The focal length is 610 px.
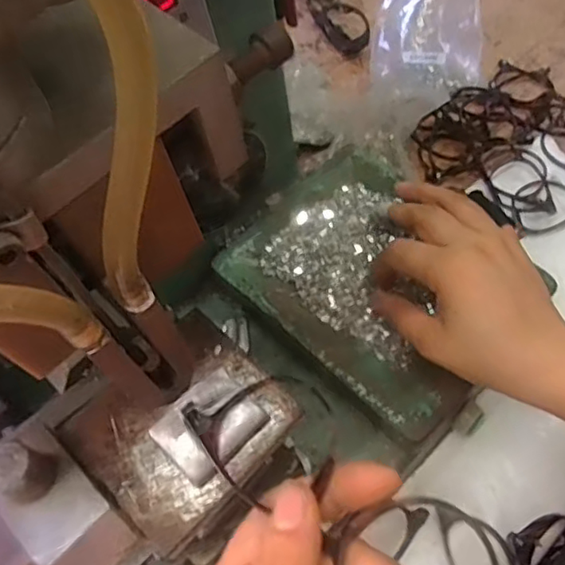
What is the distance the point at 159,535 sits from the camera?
249 mm

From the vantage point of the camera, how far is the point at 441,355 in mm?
366

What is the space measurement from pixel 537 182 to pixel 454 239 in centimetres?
22.7

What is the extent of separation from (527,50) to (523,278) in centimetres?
44.2

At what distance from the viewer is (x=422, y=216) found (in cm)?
39.4

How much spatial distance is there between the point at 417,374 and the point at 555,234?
0.225m

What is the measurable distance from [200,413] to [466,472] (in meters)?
0.240

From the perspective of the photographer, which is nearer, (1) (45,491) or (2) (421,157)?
(1) (45,491)

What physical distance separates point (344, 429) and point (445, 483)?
8.2 cm

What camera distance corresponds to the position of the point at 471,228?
1.241ft

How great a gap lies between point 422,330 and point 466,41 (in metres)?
0.437

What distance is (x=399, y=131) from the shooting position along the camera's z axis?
0.576 meters

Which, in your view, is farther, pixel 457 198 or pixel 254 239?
pixel 254 239

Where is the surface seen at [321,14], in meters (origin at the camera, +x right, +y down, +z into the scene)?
(0.046, -0.316, 0.711)

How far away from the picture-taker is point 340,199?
478 mm

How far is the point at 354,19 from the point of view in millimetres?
704

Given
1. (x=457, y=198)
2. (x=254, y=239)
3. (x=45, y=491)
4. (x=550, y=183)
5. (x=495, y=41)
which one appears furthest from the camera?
(x=495, y=41)

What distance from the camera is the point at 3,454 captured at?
0.791 feet

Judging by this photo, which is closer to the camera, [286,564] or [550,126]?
[286,564]

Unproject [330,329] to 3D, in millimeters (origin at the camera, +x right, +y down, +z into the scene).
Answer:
(33, 32, 424)

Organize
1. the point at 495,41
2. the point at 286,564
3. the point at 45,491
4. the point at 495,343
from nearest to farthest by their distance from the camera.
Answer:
the point at 286,564
the point at 45,491
the point at 495,343
the point at 495,41

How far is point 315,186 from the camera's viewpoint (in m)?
0.481

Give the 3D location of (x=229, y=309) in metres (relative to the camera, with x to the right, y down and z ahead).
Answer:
(-0.040, 0.020, 0.472)
